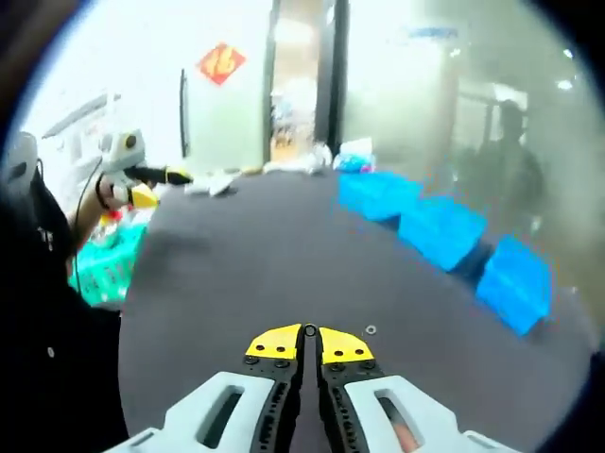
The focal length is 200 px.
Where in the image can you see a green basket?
[105,269]

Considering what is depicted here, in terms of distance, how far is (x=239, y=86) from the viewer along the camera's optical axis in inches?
47.78

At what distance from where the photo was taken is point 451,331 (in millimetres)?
157

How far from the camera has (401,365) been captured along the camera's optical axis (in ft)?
0.441

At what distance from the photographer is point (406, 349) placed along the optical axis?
14.8 cm

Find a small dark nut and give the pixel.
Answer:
(309,331)

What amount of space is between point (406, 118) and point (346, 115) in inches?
11.99

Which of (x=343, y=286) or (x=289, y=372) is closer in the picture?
(x=289, y=372)

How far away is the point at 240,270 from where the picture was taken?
0.233 metres

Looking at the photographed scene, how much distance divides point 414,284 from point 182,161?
5.810 ft

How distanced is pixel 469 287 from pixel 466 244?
0.061 m

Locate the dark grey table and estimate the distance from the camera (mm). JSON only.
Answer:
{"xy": [254, 264], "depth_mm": 244}

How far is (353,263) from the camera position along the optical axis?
25.6cm

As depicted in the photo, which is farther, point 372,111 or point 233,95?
point 233,95

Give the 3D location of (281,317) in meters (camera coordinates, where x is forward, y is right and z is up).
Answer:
(0.181, -0.030, -0.083)

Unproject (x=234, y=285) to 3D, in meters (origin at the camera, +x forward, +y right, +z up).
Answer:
(0.211, -0.088, -0.061)

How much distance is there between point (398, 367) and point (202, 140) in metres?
1.779

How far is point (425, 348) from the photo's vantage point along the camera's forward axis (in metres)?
0.145

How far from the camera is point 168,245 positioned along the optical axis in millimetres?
262

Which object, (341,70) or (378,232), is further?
(341,70)
